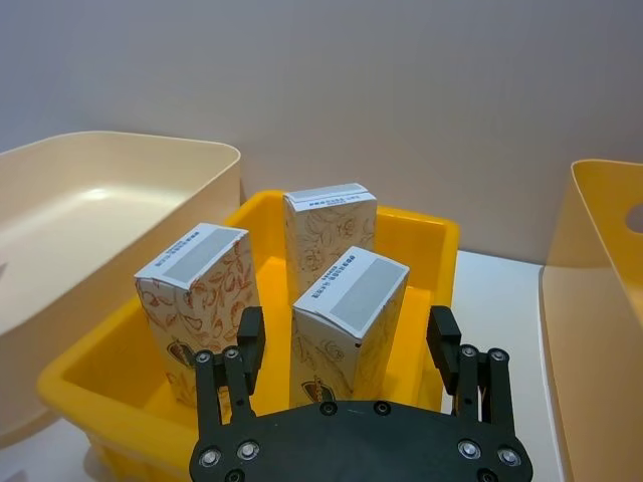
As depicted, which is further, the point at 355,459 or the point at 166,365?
the point at 166,365

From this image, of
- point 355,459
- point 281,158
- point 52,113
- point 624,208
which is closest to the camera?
point 355,459

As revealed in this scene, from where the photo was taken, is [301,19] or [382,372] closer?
[382,372]

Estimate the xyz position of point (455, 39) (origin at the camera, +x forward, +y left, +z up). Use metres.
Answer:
(0.332, -0.112, 0.171)

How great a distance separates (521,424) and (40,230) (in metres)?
0.496

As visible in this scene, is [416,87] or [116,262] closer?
[116,262]

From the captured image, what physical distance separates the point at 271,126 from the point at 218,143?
75 millimetres

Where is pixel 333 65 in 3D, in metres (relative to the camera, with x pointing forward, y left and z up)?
(0.375, -0.009, 0.167)

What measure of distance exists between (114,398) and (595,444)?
0.818ft

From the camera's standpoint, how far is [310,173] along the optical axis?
0.441m

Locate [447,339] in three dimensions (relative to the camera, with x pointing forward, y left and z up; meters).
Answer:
(0.155, -0.049, -0.039)

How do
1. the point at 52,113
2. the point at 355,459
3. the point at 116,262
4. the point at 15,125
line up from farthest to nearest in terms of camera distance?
1. the point at 15,125
2. the point at 52,113
3. the point at 116,262
4. the point at 355,459

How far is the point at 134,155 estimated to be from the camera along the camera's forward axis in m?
0.489

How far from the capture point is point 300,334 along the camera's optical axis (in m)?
0.182

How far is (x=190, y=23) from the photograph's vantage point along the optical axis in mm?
398

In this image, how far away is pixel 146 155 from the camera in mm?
485

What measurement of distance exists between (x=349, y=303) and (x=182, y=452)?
9.0 cm

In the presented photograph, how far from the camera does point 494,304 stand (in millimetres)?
346

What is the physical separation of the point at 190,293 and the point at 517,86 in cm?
31.4

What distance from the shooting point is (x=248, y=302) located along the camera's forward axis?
0.250 metres

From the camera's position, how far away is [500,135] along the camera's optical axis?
0.357 metres

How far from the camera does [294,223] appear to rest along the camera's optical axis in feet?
0.875

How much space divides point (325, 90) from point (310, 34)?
0.052 m
